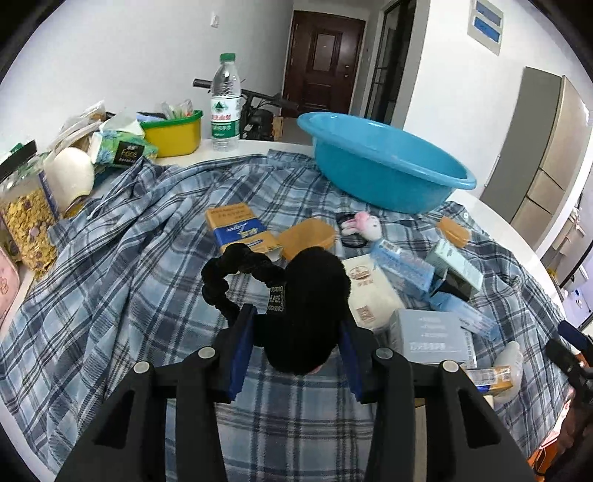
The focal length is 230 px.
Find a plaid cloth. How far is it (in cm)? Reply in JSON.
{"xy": [118, 300], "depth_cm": 15.6}
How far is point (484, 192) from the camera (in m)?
1.449
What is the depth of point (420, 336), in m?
0.144
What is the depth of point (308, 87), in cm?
325.9
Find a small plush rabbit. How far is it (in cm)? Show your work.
Pixel: (365, 225)
Edge pixels: (344, 221), (381, 229)
Apparent size = √((381 - 344)² + (229 - 221)²) = 38 px
Actual size ≈ 4.9 cm
Distance = focal length · actual size / apparent size = 230 · 4.9 / 38 = 29.7 cm
